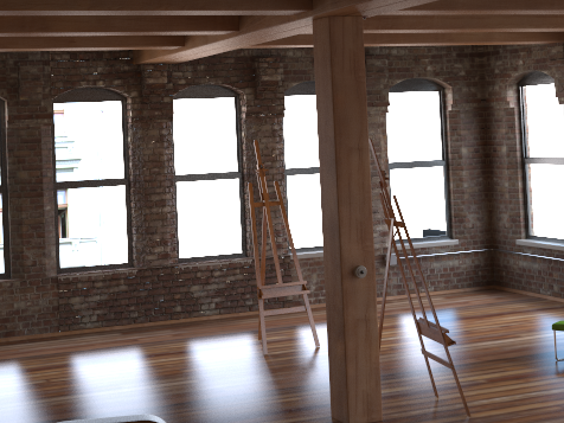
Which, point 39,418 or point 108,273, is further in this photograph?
point 108,273

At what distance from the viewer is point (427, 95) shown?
1415 centimetres

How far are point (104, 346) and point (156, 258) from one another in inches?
59.1

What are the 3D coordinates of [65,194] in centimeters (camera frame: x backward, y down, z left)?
(-1216, -19, 252)

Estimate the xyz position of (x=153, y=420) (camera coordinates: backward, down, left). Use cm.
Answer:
(-568, 110, 69)

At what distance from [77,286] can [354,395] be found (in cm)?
493

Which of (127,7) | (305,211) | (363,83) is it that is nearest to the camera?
(127,7)

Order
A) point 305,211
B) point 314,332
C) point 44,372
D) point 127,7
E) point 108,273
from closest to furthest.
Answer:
point 127,7 → point 44,372 → point 314,332 → point 108,273 → point 305,211

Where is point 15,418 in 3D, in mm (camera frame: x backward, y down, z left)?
(-8562, 1668, 2150)

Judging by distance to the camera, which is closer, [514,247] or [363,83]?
[363,83]

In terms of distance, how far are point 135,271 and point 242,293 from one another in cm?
139

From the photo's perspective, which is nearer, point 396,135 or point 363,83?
point 363,83

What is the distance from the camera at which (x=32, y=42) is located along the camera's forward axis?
986cm

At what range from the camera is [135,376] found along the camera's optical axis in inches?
392

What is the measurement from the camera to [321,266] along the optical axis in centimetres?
1342

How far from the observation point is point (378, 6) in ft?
24.4

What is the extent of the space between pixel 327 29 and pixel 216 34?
80.1 inches

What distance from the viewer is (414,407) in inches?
340

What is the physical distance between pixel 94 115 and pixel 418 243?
460 centimetres

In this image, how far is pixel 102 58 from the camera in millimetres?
12035

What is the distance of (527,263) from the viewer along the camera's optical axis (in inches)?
544

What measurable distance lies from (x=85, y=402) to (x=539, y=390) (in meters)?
3.78

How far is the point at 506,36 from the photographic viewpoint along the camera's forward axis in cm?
1211
